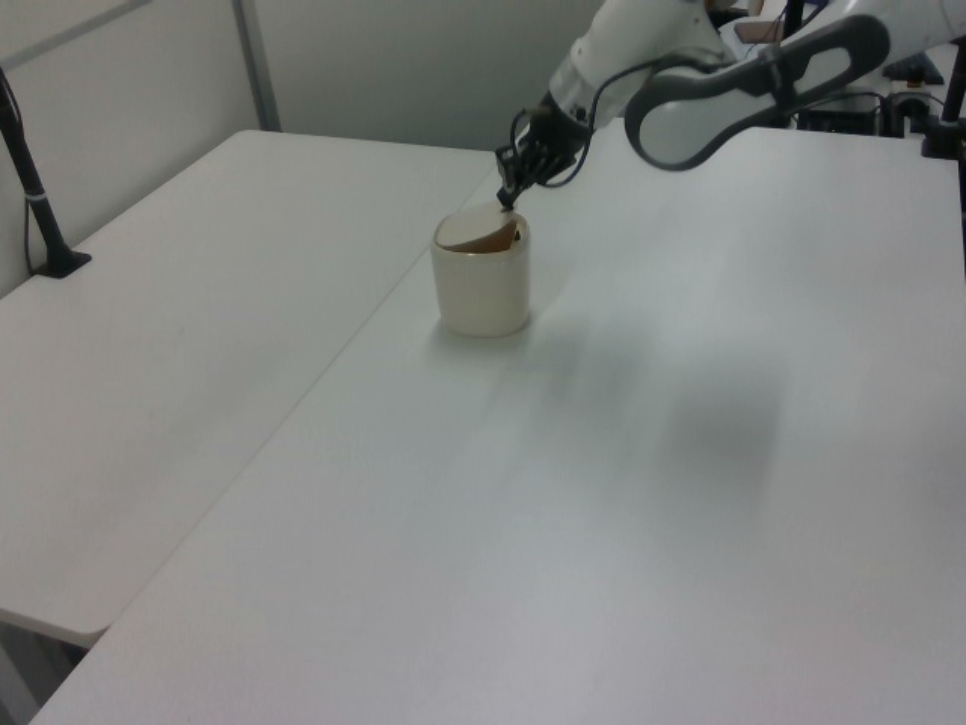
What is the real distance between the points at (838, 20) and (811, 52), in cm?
3.5
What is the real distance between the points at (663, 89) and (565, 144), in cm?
18.5
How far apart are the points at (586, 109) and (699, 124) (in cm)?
16.3
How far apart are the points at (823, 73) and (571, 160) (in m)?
0.37
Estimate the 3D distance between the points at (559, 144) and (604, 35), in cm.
14.4
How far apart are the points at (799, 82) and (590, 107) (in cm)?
24.0
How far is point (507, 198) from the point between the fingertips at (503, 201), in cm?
1.8
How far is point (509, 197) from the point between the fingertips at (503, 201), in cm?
2.1
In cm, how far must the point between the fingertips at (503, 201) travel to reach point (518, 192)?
3.3
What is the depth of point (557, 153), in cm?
109.2
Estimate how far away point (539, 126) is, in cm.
108.2
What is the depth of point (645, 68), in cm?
99.3
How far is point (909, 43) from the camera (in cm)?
85.4
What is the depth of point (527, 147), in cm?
110.5
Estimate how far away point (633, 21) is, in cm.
95.2
